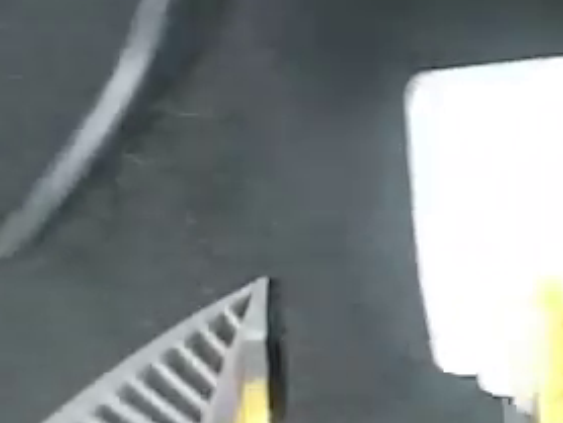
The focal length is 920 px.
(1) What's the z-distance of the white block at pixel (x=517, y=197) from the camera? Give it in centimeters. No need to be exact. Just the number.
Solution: 14
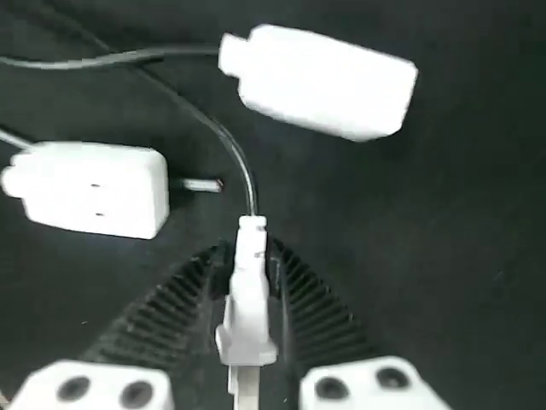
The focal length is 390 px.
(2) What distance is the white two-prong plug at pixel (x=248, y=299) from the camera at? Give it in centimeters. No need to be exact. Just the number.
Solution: 12
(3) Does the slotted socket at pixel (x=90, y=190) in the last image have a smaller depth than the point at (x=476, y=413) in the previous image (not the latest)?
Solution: yep
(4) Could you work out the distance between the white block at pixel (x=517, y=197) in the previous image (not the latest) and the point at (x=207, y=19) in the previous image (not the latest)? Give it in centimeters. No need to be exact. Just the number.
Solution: 6
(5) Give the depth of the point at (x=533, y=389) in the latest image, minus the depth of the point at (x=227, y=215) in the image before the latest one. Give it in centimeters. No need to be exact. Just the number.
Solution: 3
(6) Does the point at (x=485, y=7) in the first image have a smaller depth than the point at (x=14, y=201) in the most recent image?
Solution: yep
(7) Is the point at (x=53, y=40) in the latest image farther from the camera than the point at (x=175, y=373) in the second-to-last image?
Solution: yep
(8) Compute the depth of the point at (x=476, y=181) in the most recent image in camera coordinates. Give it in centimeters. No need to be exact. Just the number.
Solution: 16
